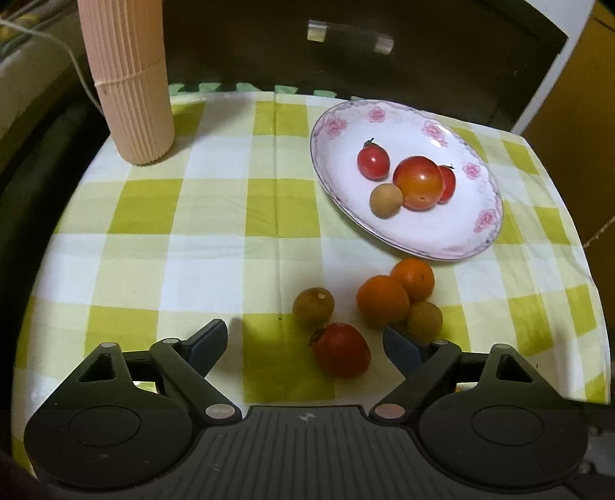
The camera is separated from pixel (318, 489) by 0.038 meters.
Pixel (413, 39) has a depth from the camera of 0.229 meters.
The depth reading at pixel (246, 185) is 0.221 meters.
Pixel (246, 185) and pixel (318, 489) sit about 0.214 meters from each other.
